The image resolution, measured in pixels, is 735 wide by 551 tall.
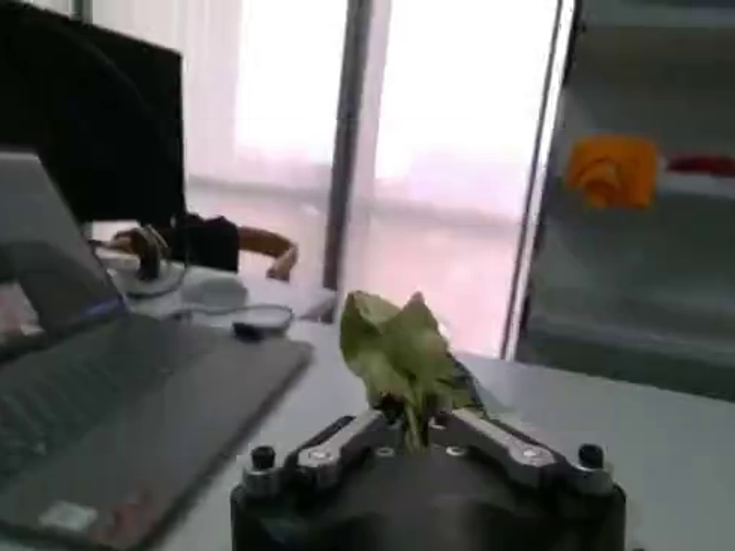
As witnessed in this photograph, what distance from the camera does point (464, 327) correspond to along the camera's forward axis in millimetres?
1810

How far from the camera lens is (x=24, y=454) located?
34.1 cm

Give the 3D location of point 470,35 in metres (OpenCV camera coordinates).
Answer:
(0.350, -0.812, 1.662)

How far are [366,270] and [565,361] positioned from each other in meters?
0.791

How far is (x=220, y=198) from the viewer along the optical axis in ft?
6.739

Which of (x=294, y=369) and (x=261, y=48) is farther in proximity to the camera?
(x=261, y=48)

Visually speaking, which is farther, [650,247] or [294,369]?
[650,247]

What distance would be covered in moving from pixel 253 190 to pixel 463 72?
36.24 inches

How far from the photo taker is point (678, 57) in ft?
3.974

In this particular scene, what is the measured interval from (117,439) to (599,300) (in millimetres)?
1310

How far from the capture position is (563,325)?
1128 mm

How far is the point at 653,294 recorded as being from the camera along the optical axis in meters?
1.423

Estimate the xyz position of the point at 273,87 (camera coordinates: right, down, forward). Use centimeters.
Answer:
(-36.2, -72.3, 191.6)

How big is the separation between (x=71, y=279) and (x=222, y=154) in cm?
152.6

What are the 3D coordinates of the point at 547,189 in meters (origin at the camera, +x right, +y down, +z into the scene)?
(0.377, -0.180, 1.025)

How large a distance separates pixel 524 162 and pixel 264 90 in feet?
3.362

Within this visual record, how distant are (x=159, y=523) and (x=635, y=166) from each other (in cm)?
110.3

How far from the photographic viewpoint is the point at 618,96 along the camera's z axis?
1392 millimetres

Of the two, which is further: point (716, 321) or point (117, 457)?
point (716, 321)

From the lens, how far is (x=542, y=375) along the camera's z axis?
62.4 cm

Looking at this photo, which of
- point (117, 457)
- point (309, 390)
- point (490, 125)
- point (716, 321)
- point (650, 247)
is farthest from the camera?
point (490, 125)

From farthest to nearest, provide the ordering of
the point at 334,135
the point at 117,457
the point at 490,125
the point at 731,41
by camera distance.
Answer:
the point at 334,135, the point at 490,125, the point at 731,41, the point at 117,457

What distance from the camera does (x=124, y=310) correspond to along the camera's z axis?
638mm
